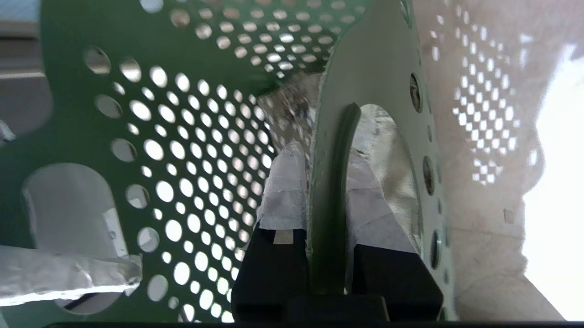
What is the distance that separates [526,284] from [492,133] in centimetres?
23.2

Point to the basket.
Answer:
(183,114)

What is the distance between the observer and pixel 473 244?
1.441 ft

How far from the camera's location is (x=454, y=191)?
42.5 centimetres

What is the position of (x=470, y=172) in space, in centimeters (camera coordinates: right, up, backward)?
(24.7, -1.3, -40.5)

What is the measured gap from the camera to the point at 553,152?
346 mm

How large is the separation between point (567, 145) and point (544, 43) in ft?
0.39

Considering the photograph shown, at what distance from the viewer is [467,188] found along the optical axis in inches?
16.33

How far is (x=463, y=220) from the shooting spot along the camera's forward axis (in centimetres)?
43.6

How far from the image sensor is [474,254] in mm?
444

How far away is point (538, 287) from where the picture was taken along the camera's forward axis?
0.41 meters

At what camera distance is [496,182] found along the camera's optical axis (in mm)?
391

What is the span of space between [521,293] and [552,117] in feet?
0.86

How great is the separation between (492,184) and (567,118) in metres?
0.11

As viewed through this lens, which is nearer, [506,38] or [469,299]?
[506,38]

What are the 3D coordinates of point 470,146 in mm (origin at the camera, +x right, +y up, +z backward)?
(240, 23, -394)
